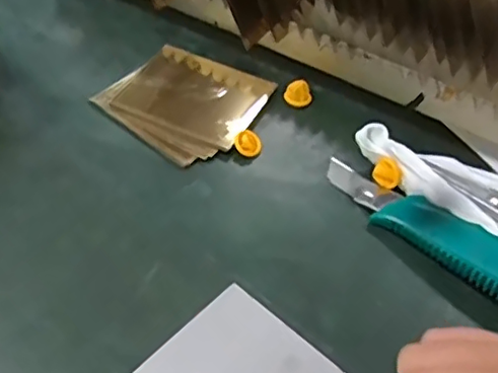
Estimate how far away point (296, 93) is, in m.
0.447
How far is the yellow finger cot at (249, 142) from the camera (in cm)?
42.1
